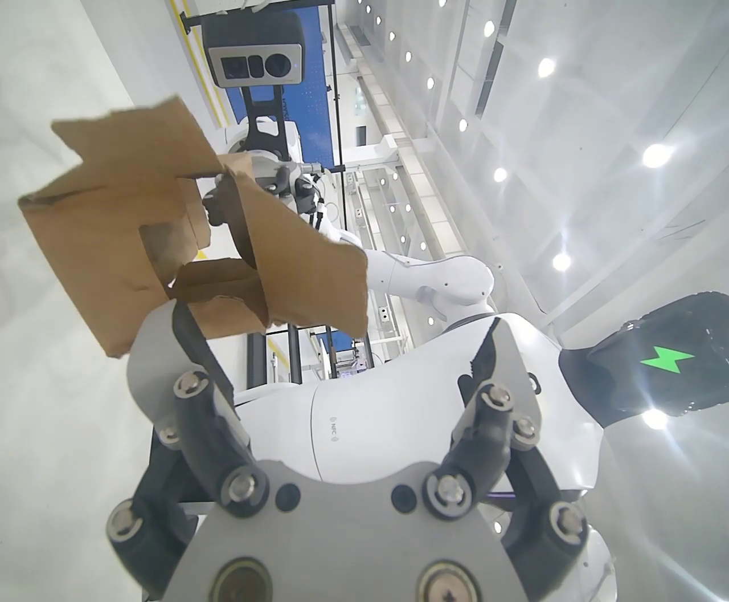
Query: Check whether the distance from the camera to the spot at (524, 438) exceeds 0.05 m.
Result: yes
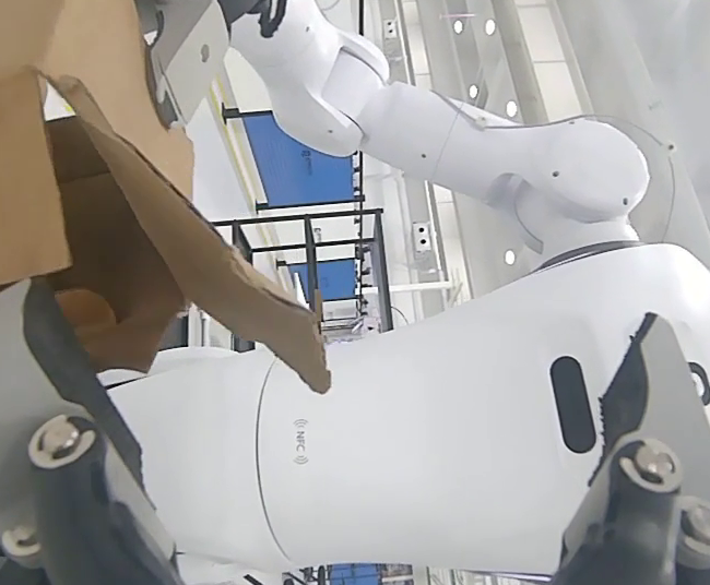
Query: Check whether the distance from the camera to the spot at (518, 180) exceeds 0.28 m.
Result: yes
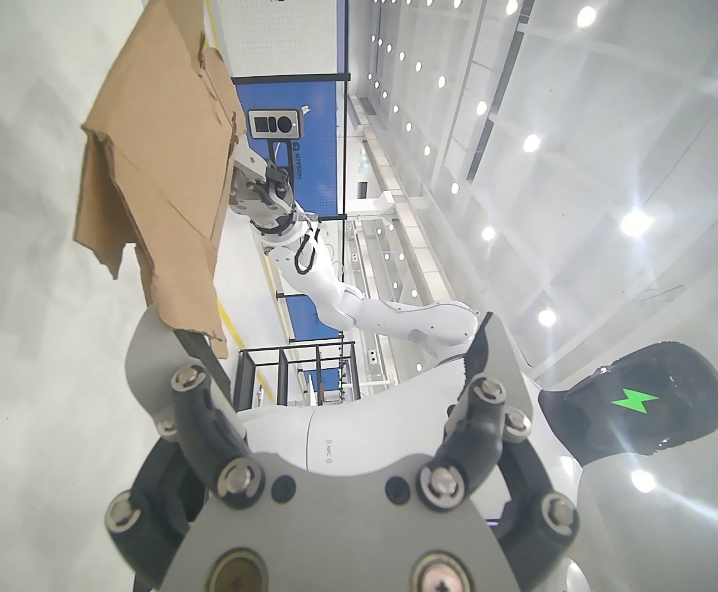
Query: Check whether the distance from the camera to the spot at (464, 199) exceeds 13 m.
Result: no
